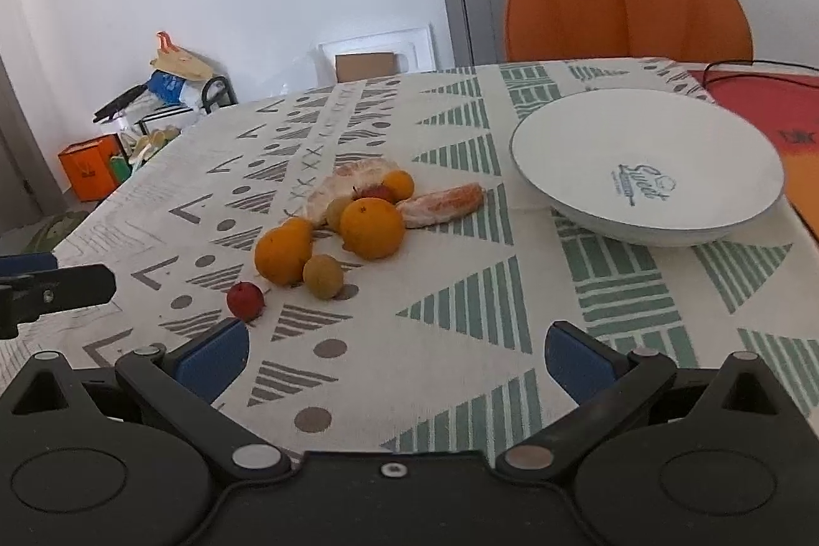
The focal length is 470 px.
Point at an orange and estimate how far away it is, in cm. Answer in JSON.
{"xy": [372, 229], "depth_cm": 29.6}
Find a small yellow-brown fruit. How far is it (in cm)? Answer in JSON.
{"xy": [323, 274], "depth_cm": 28.3}
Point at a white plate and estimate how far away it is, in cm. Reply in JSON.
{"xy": [641, 167], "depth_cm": 32.7}
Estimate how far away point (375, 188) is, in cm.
34.7
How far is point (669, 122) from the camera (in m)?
0.339
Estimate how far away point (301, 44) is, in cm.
182.8
